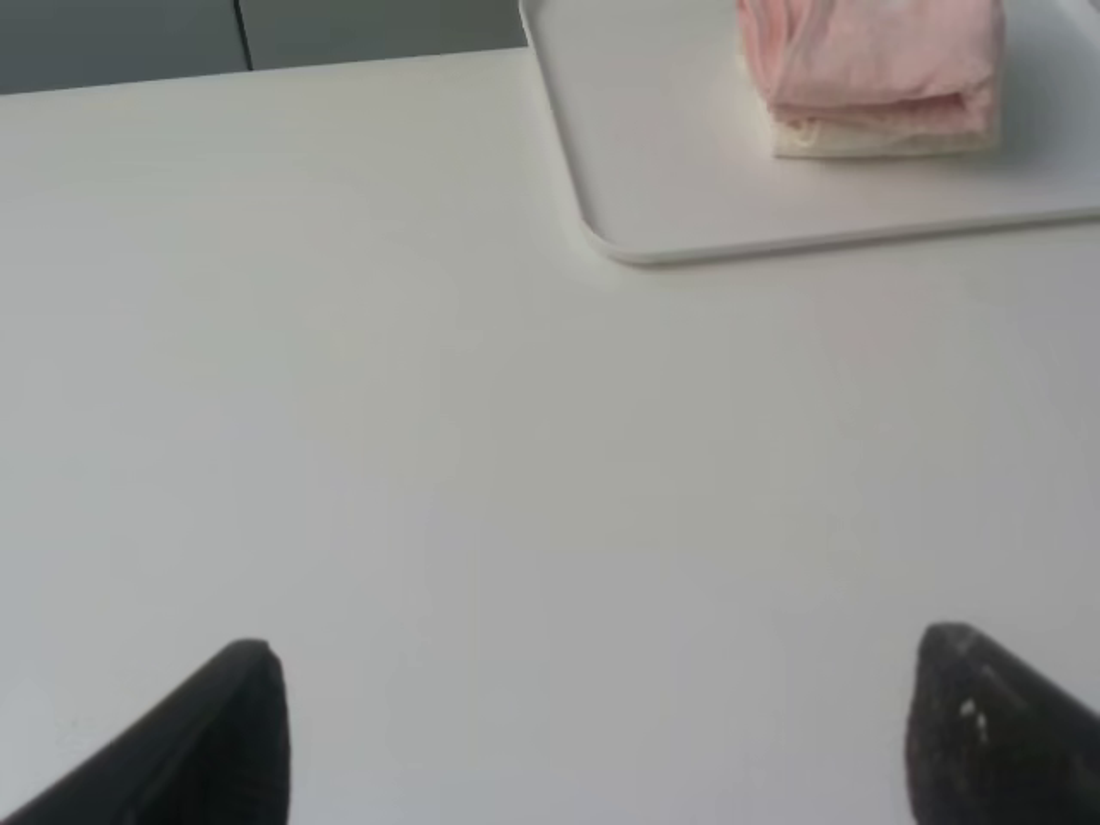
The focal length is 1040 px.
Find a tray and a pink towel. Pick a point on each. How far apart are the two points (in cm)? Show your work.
Tray: pixel (688, 191), depth ~ 58.7 cm
Pink towel: pixel (877, 42), depth ~ 55.5 cm
Gap in the image plane ~ 11.9 cm
Depth gap = 58.7 - 55.5 = 3.2 cm
Distance = sqrt(gap in the image plane**2 + depth gap**2) = sqrt(11.9**2 + 3.2**2) = 12.3 cm
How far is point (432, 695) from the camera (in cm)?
39.7
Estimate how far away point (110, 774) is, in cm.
9.0
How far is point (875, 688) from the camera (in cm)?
40.8
